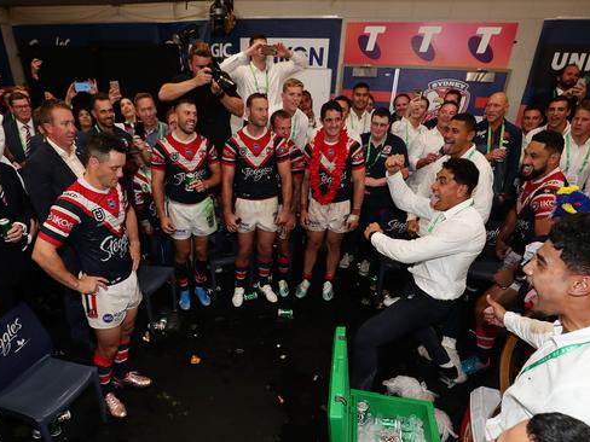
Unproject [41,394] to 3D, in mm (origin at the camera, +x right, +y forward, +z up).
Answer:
(-1621, 2340, -1111)

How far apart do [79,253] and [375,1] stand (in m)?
6.93

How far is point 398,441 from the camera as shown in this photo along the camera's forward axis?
97.5 inches

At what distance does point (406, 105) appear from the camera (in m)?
5.97

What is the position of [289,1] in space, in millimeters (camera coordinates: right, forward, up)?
(-123, 7458, 4212)

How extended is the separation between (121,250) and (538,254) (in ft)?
8.03

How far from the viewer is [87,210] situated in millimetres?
2405

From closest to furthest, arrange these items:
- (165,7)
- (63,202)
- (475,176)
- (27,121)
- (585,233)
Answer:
(585,233), (63,202), (475,176), (27,121), (165,7)

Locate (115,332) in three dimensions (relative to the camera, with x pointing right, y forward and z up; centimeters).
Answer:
(-131, 271, -81)

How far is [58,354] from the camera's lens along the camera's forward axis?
344cm

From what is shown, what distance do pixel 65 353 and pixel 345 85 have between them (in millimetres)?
6714

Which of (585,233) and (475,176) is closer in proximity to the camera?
(585,233)

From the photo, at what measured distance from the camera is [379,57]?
754 centimetres

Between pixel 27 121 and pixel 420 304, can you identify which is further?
pixel 27 121

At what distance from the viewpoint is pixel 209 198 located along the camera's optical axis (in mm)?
3969

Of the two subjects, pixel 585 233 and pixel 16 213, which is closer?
pixel 585 233

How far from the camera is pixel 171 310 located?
4069 millimetres

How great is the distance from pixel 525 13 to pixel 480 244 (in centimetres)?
601

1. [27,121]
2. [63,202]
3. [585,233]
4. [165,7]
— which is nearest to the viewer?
[585,233]

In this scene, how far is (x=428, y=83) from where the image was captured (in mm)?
7483

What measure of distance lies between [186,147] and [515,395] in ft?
10.2

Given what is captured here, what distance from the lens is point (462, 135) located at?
11.9 ft

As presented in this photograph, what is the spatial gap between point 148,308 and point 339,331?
2106 mm
